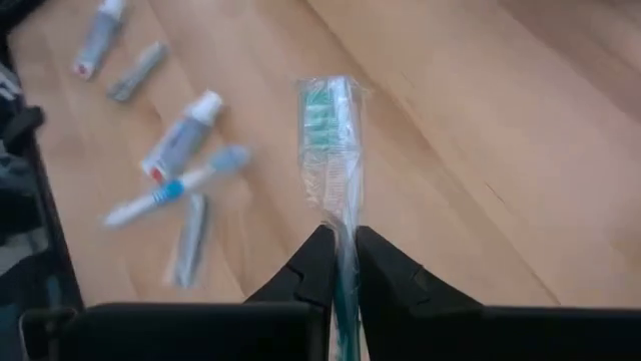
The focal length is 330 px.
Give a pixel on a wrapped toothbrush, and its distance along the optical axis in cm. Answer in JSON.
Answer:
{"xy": [331, 150], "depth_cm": 12.1}

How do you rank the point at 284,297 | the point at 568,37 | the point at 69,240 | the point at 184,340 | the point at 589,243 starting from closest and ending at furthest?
1. the point at 184,340
2. the point at 284,297
3. the point at 589,243
4. the point at 568,37
5. the point at 69,240

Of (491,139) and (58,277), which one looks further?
(58,277)

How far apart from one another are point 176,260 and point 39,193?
198 millimetres

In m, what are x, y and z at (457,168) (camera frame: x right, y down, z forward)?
(0.101, -0.010, 0.235)

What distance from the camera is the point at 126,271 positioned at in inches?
11.61

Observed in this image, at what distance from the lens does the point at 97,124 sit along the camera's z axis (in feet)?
1.14

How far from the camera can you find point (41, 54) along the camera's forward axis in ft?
1.33

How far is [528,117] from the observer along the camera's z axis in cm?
22.9

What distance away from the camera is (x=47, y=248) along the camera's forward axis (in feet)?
1.07

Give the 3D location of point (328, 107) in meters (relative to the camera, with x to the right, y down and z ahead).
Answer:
(0.004, -0.028, 0.122)

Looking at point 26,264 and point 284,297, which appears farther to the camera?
point 26,264

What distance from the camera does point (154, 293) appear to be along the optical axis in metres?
0.28

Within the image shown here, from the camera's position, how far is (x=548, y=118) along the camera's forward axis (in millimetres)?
225

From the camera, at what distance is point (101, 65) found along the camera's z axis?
369 mm

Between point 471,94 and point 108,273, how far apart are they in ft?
1.14

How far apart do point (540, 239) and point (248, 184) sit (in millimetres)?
218

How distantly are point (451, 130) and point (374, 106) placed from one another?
0.06m
